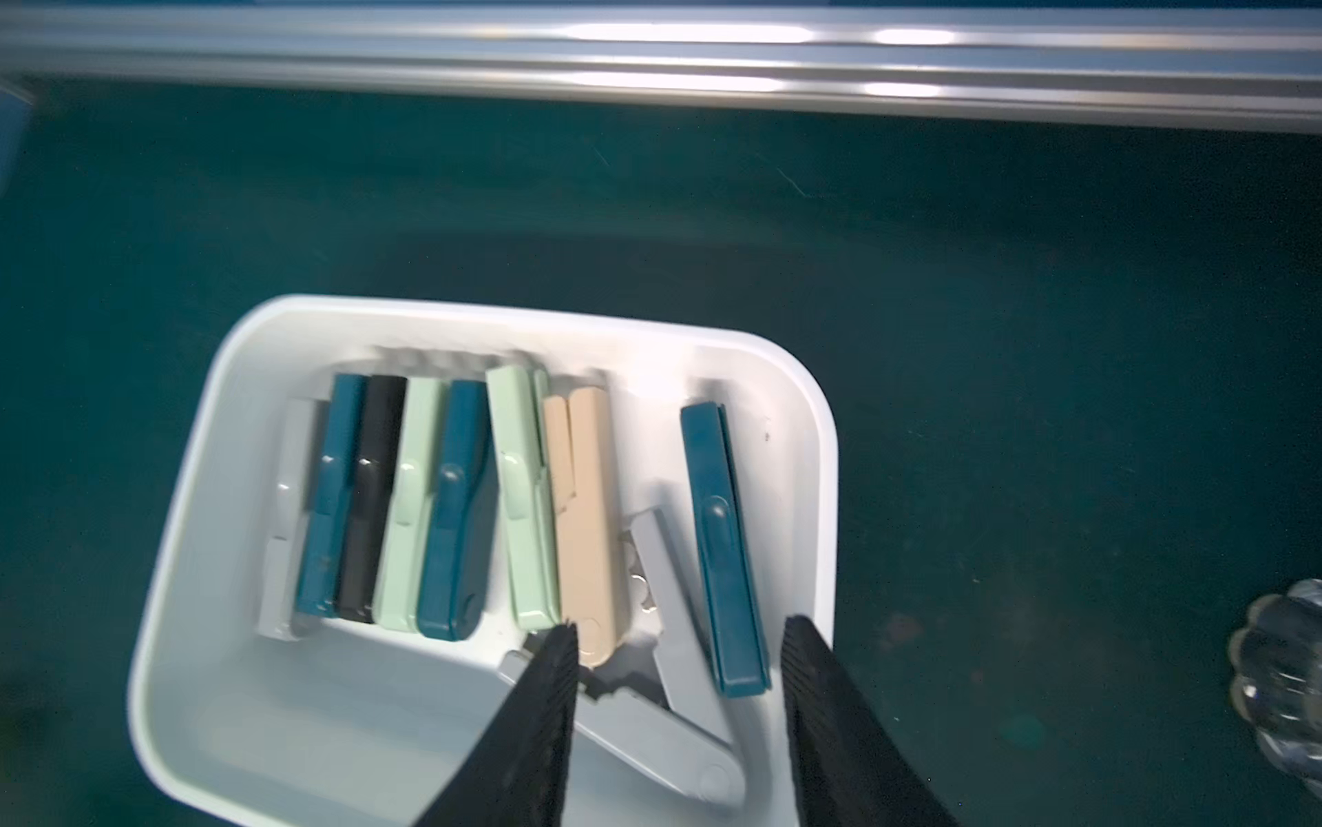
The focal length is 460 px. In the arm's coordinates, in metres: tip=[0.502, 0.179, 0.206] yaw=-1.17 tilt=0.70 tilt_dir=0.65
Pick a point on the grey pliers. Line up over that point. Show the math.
Grey pliers: pixel (644, 738)
Where the gripper would land: (727, 572)
Error right in the image: about -0.045 m
Error up in the image: about -0.080 m
Image right, in the arm's axes = (cos(yaw), sin(yaw)) = (cos(-1.17), sin(-1.17)) = (0.390, -0.921)
Image up, in the arm's axes = (-sin(yaw), cos(yaw)) = (0.921, 0.390)
Move = error right * image right + error up * image up = -0.045 * (0.390, -0.921) + (-0.080) * (0.921, 0.390) = (-0.091, 0.010) m
Goal = tip + move = (0.502, 0.179) + (-0.091, 0.010) = (0.411, 0.189) m
Distance to move = sqrt((-0.091)^2 + 0.010^2) = 0.092 m
Already lined up (within 0.02 m)? 0.092 >= 0.02, so no
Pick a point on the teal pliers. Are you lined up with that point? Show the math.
Teal pliers: pixel (721, 545)
Where the gripper would land: (727, 572)
Error right in the image: about -0.002 m
Error up in the image: about 0.013 m
Image right, in the arm's axes = (cos(yaw), sin(yaw)) = (cos(-1.17), sin(-1.17)) = (0.390, -0.921)
Image up, in the arm's axes = (-sin(yaw), cos(yaw)) = (0.921, 0.390)
Move = error right * image right + error up * image up = -0.002 * (0.390, -0.921) + 0.013 * (0.921, 0.390) = (0.011, 0.007) m
Goal = tip + move = (0.502, 0.179) + (0.011, 0.007) = (0.513, 0.186) m
Distance to move = sqrt(0.011^2 + 0.007^2) = 0.013 m
Lined up (within 0.02 m)? 0.013 < 0.02, so yes
